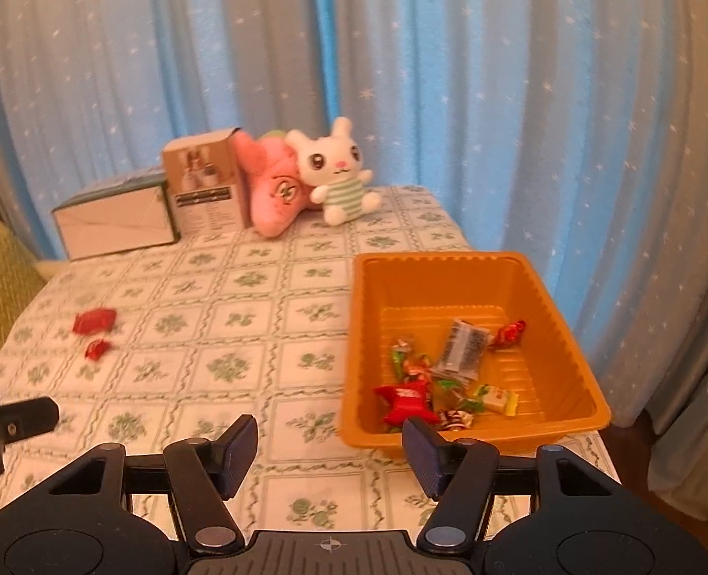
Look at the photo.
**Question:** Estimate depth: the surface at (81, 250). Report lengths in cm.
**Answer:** Its depth is about 68.7 centimeters.

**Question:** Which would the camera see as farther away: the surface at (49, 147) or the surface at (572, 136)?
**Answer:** The surface at (49, 147) sits farther back.

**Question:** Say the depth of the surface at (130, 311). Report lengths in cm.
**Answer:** I'd estimate 52.5 centimeters.

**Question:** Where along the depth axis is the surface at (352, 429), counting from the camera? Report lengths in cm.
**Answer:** I'd say 27.2 centimeters.

